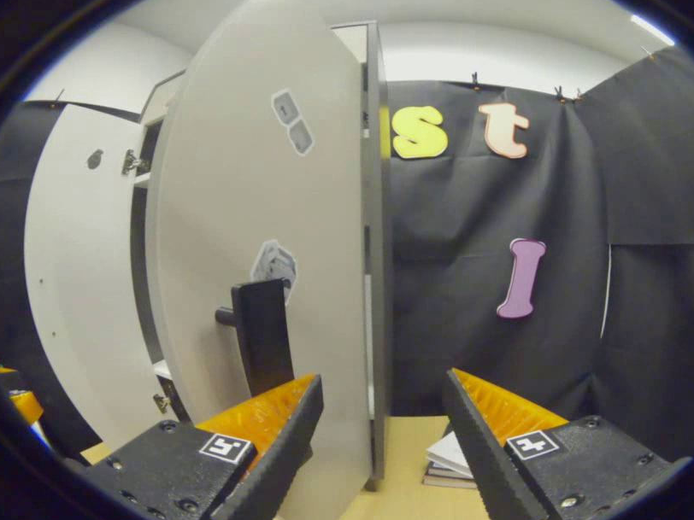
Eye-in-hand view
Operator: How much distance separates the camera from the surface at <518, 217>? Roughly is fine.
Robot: The distance from the camera to the surface at <518, 217> is 74 cm.
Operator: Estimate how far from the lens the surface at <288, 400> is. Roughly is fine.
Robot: In camera coordinates, the surface at <288, 400> has a depth of 11 cm.
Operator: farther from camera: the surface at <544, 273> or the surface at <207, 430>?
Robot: Of the surface at <544, 273> and the surface at <207, 430>, the one sitting further away is the surface at <544, 273>.
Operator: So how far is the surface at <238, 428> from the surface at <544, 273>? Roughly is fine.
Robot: The surface at <238, 428> and the surface at <544, 273> sit about 92 cm from each other.
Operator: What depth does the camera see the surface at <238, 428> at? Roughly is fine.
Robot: Measured from the camera, the surface at <238, 428> is 8 cm away.
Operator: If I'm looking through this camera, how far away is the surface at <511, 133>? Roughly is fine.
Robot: The surface at <511, 133> sits 72 cm from the camera.
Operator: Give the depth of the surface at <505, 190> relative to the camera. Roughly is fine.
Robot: The distance between the lens and the surface at <505, 190> is 75 cm.
